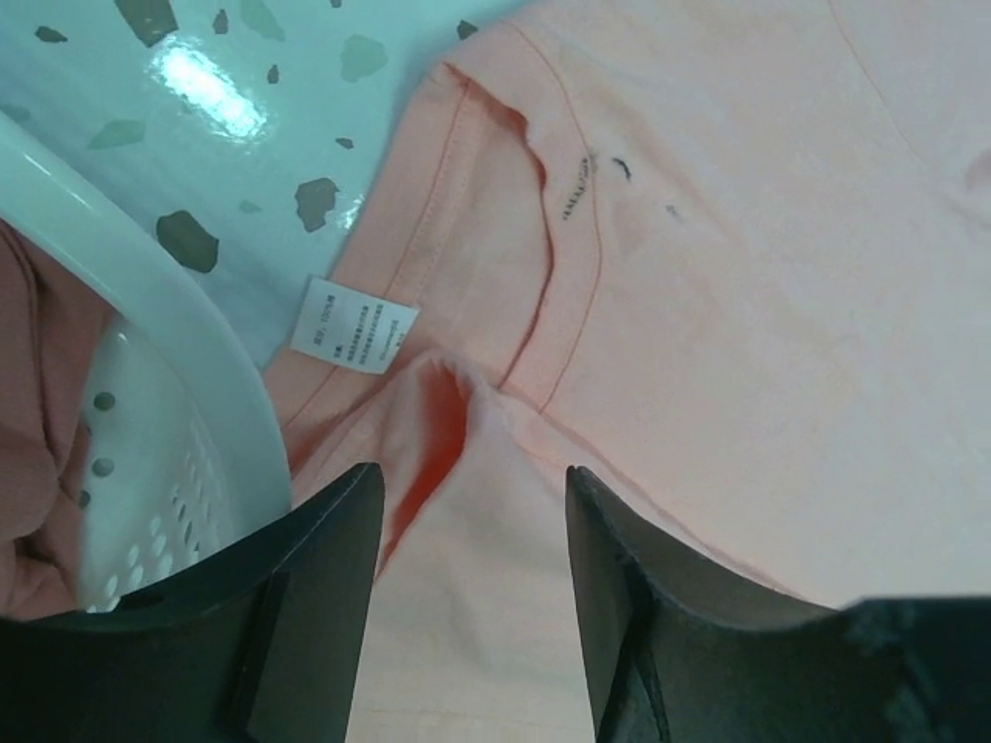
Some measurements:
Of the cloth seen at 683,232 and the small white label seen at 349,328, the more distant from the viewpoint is the cloth.
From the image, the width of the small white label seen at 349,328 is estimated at 1.3 inches.
